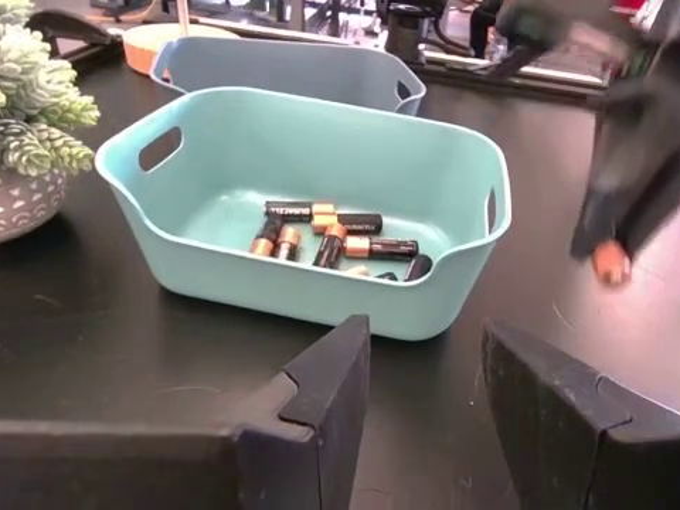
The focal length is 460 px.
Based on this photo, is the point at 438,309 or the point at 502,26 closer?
the point at 502,26

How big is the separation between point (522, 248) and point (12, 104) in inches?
13.70

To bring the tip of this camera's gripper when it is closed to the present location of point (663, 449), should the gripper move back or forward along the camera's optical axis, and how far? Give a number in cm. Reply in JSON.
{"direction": "back", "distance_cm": 6.4}

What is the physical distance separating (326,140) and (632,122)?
216 mm

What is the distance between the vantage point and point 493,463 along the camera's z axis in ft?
0.703

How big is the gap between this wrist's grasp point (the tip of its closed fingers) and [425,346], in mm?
169

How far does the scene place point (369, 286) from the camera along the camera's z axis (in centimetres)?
24.1

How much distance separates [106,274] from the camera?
1.073ft

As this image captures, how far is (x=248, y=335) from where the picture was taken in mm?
284

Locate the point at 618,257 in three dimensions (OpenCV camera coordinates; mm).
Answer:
(124, 1, 192)

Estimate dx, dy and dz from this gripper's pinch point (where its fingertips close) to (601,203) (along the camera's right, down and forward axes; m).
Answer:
(0.095, -0.044, 0.086)

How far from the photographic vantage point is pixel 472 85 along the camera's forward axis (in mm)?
653

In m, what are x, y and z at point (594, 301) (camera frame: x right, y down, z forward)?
(0.174, 0.031, 0.297)

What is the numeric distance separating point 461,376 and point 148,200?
224 mm

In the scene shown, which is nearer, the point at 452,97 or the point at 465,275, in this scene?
the point at 465,275

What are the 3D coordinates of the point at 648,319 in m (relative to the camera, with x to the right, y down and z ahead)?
(0.206, 0.043, 0.285)

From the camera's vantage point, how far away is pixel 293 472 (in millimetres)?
48

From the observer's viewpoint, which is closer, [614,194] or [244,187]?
[614,194]

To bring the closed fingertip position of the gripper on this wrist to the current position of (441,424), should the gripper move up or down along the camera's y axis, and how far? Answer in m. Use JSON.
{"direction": "down", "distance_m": 0.067}

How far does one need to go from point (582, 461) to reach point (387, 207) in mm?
299

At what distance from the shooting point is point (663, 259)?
0.337 metres

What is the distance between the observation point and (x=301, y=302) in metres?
0.268

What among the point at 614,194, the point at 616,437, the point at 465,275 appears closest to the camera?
the point at 616,437

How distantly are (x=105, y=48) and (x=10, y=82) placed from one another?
50.6 centimetres

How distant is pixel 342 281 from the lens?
9.59 inches

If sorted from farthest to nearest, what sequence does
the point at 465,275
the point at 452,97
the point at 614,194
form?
the point at 452,97 → the point at 465,275 → the point at 614,194

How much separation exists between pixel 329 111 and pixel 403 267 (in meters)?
0.126
